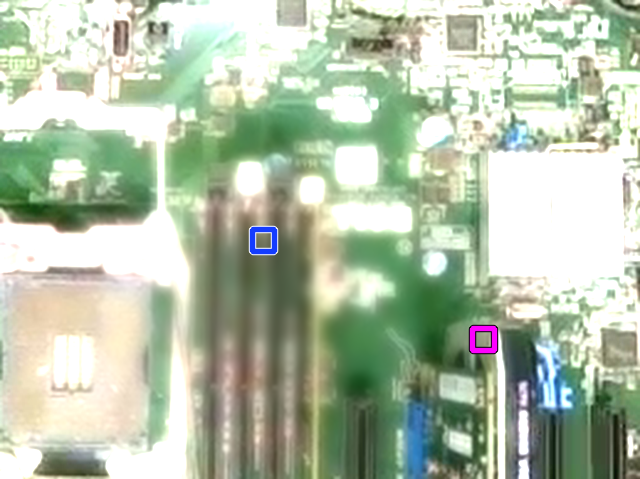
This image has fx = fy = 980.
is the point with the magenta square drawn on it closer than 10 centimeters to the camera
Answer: no
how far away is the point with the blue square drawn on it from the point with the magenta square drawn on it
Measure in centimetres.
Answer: Roughly 8.3 centimeters in a straight line.
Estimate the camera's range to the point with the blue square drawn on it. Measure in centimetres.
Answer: It's 32.9 centimeters away.
